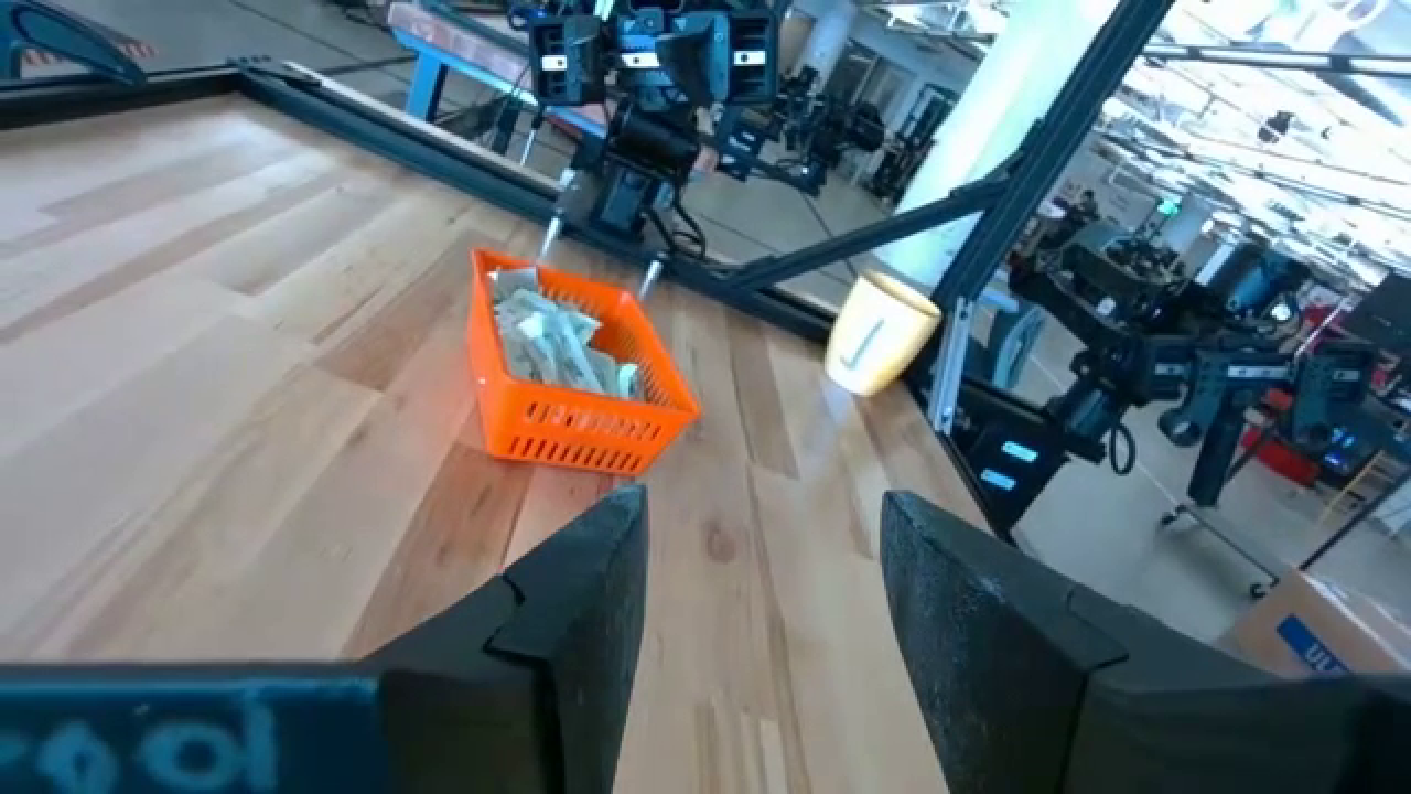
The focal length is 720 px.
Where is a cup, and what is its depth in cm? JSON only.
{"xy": [882, 331], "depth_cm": 67.0}
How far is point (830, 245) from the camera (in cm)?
75.5
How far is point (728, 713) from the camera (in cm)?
30.3
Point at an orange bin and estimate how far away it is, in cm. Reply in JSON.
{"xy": [578, 367], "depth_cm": 39.8}
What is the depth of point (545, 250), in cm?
66.2
